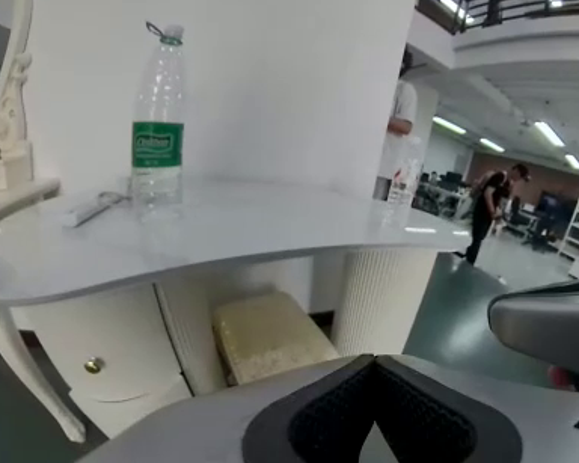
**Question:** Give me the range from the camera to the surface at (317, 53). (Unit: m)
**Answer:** Around 0.710 metres

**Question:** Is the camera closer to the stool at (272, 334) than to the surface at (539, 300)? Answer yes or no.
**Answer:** No

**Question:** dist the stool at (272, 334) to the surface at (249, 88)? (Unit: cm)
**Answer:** Around 76.5 centimetres

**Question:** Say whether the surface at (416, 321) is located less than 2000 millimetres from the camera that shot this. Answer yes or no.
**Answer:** Yes

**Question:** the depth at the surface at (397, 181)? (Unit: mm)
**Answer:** Around 534 millimetres

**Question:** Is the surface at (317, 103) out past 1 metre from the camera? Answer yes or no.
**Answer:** No

